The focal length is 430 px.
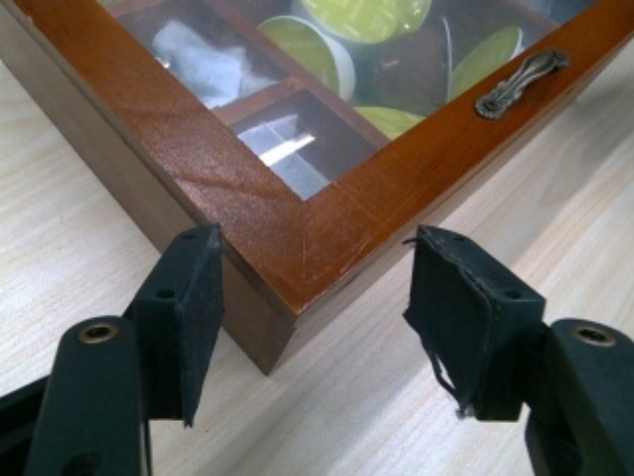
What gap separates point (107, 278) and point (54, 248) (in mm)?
24

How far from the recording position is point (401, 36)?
19.5cm

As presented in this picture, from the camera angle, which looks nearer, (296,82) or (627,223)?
(296,82)

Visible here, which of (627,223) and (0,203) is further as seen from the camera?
(627,223)

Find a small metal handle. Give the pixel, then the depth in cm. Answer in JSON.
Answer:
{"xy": [524, 82], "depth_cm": 15.4}

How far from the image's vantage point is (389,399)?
15.1 cm

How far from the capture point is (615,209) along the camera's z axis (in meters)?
0.230

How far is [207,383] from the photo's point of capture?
0.457ft

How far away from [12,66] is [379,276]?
18.3cm

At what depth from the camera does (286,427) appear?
138mm

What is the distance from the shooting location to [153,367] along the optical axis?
0.231ft

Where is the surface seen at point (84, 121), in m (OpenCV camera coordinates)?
(-0.080, -0.040, 0.141)

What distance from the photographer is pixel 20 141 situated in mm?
171

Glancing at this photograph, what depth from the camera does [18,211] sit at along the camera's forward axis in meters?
0.155

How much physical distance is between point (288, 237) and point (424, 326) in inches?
1.49

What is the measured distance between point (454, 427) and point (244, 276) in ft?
0.329

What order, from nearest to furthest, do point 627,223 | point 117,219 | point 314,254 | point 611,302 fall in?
point 314,254, point 117,219, point 611,302, point 627,223

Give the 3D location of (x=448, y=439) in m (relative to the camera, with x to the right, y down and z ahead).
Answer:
(0.044, 0.068, 0.149)
